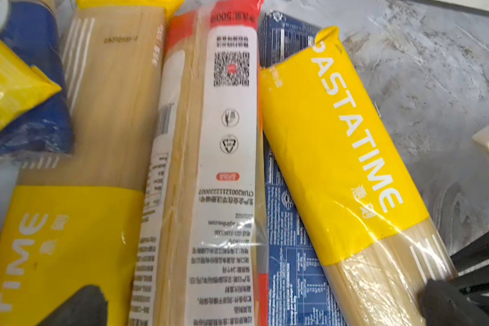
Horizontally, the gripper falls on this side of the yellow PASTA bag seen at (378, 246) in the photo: left
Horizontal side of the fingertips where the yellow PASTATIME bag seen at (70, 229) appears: left
